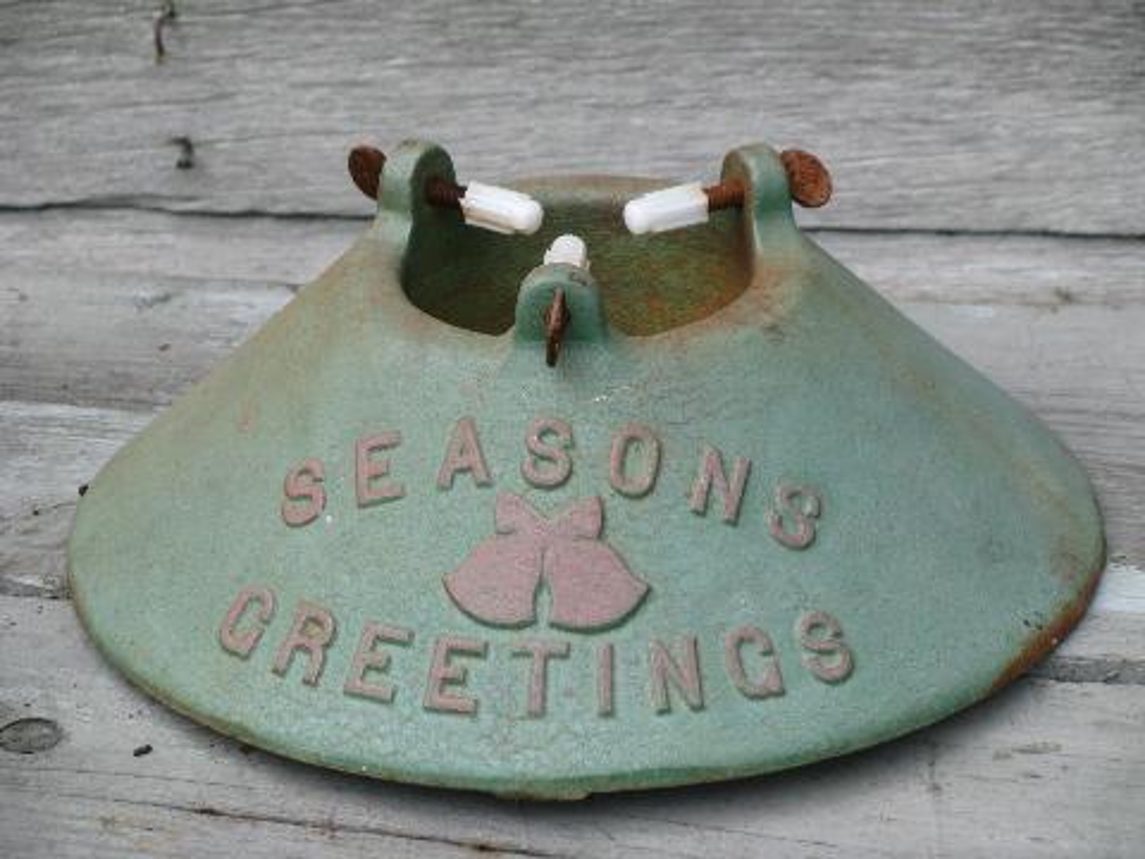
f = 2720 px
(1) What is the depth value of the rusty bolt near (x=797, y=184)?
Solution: 855 mm
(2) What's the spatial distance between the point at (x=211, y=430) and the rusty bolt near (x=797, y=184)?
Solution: 198 mm
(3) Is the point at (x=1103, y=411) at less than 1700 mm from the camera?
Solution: yep
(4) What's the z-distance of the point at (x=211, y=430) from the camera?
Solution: 837 mm
